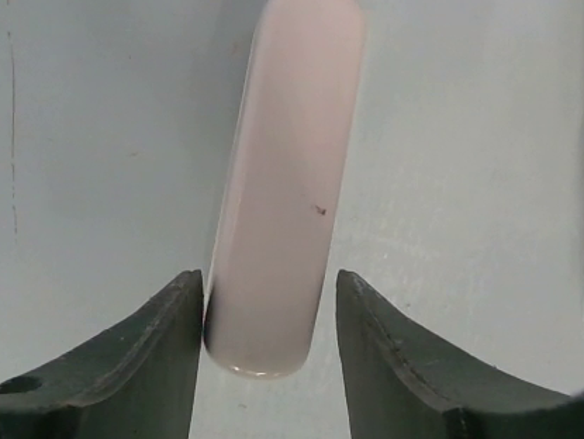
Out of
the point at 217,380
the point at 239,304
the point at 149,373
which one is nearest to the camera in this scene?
the point at 149,373

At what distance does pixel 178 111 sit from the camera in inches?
6.94

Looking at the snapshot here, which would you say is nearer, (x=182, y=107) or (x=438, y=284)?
(x=182, y=107)

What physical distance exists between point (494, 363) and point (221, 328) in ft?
0.39

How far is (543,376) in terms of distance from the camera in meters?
0.21

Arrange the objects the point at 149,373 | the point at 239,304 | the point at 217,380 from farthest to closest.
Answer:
the point at 217,380 > the point at 239,304 > the point at 149,373

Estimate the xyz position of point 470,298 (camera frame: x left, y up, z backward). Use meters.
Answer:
(-0.064, -0.029, -0.200)

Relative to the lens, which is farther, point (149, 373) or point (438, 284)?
point (438, 284)

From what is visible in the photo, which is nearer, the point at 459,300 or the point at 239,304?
the point at 239,304

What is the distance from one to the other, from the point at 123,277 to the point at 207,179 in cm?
4.4

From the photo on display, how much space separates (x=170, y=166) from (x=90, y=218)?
32mm

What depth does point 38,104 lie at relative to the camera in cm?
17.0

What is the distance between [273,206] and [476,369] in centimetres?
7.0

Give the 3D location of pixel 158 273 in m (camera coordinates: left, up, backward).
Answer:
(0.045, -0.018, -0.185)

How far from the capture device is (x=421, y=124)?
0.615 ft

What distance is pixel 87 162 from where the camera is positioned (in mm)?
175

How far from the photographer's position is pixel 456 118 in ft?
0.62

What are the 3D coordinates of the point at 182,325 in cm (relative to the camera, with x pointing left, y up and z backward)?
(2.4, -2.3, -11.9)

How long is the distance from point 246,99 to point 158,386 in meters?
0.08

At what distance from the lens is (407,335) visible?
9.9cm

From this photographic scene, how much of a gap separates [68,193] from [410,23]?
125 millimetres

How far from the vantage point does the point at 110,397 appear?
69mm

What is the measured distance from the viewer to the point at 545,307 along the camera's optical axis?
8.06 inches
